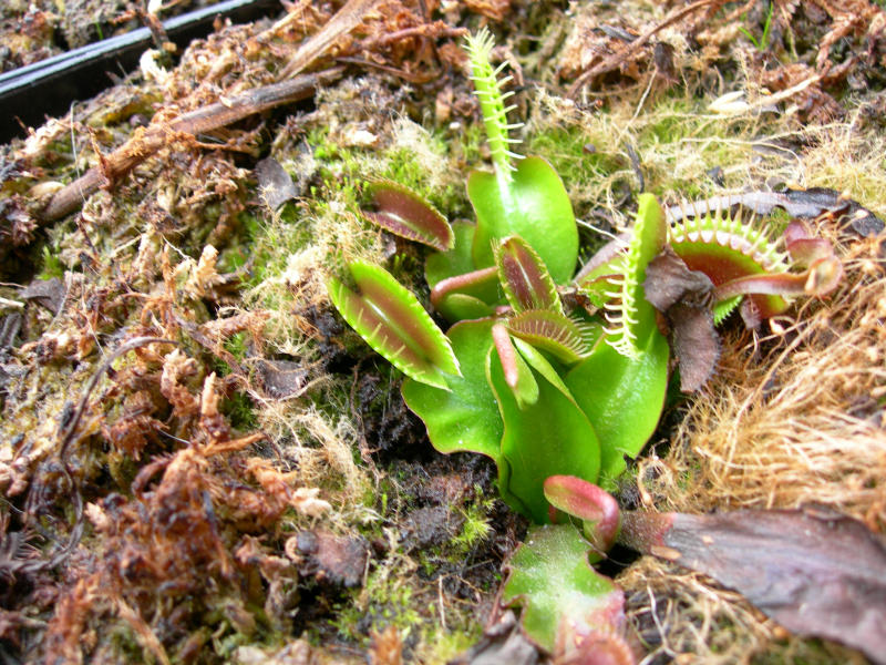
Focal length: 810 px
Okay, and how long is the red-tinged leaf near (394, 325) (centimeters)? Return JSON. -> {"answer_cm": 2.6}
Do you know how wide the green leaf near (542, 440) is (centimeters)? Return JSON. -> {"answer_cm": 1.5}
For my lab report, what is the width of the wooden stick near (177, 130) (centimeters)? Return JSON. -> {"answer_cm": 0.6}
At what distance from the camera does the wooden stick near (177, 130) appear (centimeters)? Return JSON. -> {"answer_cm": 15.2}
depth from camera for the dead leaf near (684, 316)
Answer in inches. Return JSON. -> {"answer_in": 4.9}
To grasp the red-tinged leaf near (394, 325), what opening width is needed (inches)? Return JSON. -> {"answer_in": 0.4}
